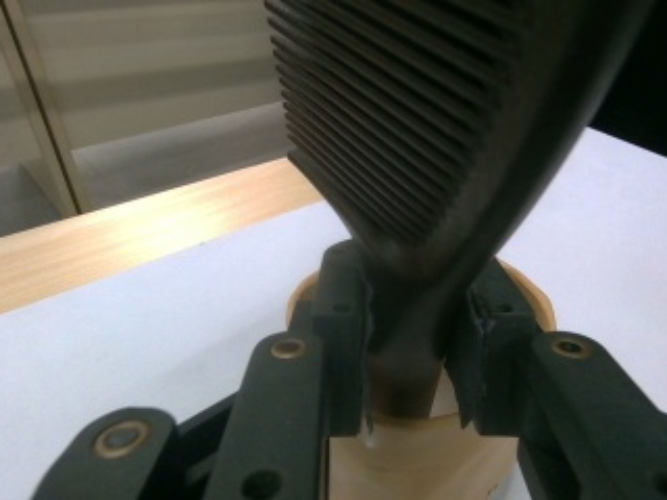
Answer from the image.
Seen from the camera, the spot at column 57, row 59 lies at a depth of 112 centimeters.
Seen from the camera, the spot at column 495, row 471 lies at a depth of 12 centimeters.
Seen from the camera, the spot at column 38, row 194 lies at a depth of 139 centimeters.
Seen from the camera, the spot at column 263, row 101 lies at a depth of 151 centimeters.
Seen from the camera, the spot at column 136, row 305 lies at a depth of 23 centimeters.
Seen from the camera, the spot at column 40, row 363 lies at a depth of 20 centimeters.
